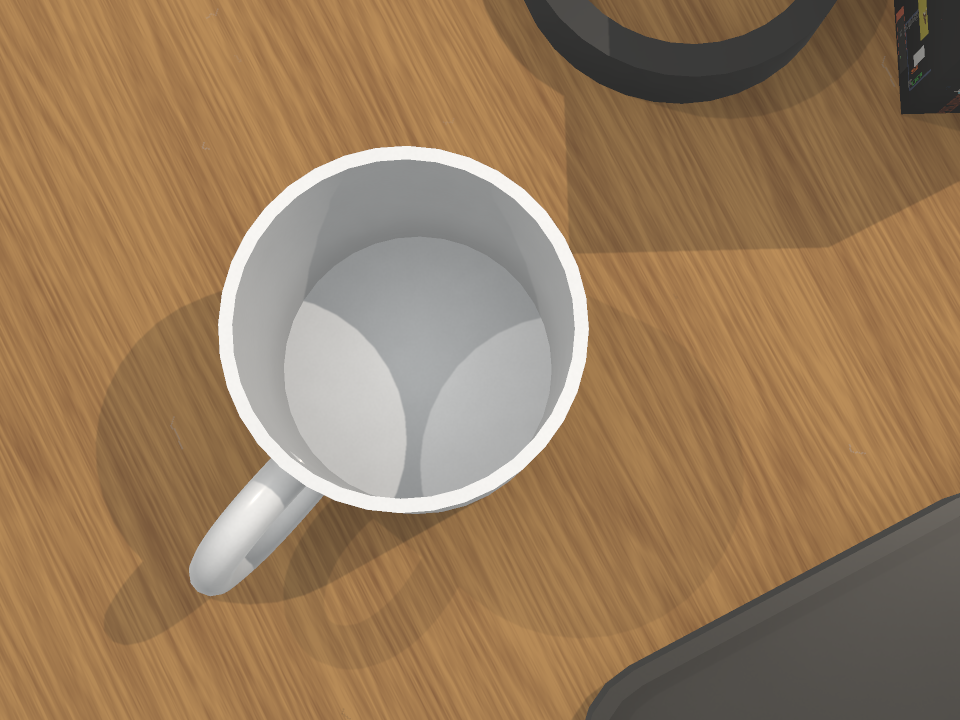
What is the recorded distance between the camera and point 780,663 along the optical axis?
366mm

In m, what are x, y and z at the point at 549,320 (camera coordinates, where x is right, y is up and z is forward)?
(0.018, 0.010, 0.356)

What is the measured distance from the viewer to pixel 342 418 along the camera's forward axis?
14.64 inches

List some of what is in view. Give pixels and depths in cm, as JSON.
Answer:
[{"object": "mug", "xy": [392, 345], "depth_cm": 37.4}]

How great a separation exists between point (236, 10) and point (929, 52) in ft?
0.629

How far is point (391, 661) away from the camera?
0.369 meters

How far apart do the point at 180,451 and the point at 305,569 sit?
0.155 feet

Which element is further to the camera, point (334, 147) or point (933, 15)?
point (334, 147)

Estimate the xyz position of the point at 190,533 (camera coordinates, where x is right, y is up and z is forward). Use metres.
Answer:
(-0.079, -0.047, 0.372)

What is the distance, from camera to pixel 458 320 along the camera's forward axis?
1.231ft

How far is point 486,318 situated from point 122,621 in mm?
129

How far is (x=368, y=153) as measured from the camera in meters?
0.296

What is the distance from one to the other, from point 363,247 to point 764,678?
0.524ft

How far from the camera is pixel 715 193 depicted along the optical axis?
38.4cm

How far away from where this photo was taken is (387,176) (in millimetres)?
310

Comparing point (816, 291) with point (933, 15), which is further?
point (816, 291)

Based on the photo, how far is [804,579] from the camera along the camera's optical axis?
36.1cm
